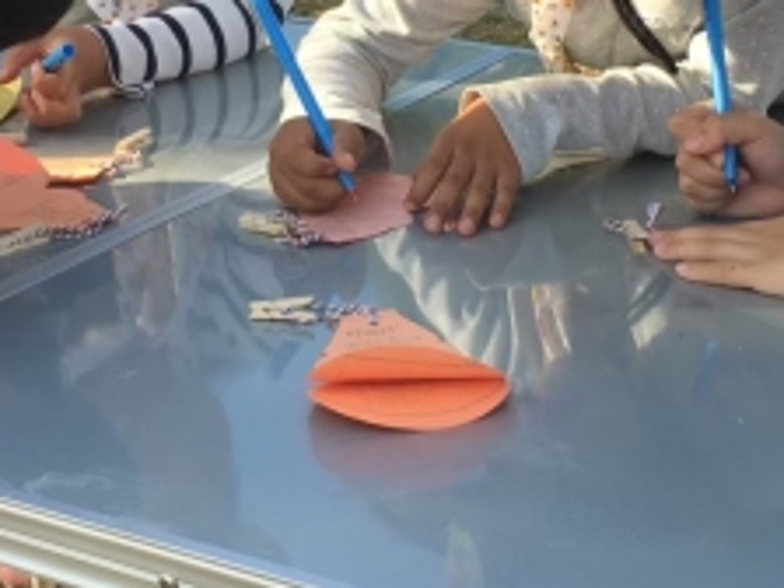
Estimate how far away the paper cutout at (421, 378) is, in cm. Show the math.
Endpoints: (336, 324), (497, 409)
Real span ≈ 10.2 cm
Span in the image = √((497 - 336)² + (409 - 324)²) = 182 px
Focal length ≈ 1710 px
Depth = focal length × real span / span in the image = 1710 × 10.2 / 182 = 95.8 cm
